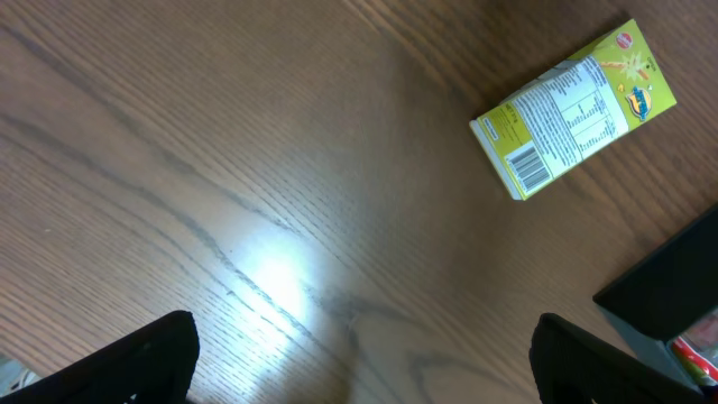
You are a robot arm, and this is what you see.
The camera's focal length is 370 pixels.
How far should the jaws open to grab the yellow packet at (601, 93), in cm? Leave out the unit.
7.5
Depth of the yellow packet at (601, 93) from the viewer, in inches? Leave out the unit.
11.3
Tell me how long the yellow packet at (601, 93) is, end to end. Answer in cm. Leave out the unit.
15.0
